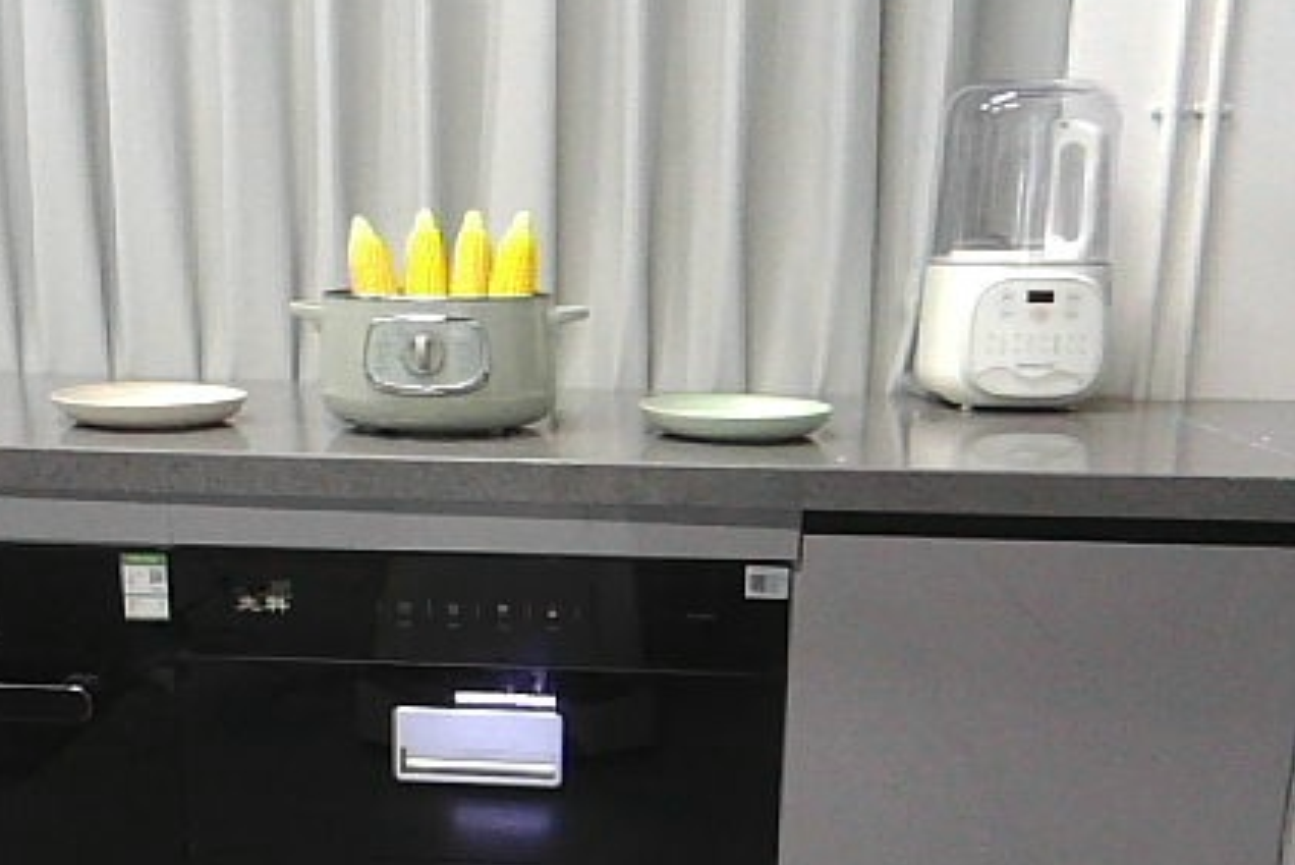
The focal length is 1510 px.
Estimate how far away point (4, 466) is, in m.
1.416
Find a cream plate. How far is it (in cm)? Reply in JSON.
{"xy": [145, 408], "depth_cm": 149.6}
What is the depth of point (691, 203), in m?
1.929
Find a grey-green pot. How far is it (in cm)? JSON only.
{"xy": [438, 371], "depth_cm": 145.2}
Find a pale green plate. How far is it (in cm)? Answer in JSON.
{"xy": [740, 420], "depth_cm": 147.2}
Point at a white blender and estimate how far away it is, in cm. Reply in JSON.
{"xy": [1021, 246], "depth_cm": 177.1}
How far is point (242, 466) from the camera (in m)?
1.398
